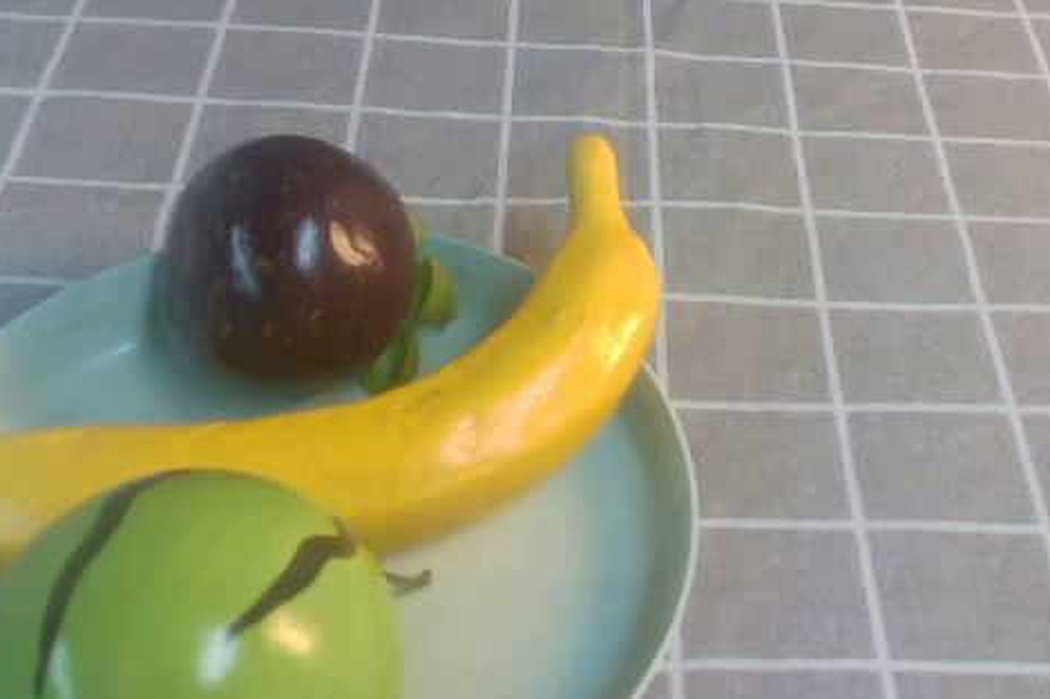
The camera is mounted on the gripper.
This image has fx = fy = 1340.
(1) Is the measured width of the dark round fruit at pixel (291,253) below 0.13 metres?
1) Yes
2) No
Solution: 1) Yes
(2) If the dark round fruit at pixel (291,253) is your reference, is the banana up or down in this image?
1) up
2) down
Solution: 2) down
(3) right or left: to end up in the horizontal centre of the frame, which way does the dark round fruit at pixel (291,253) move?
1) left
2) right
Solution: 2) right
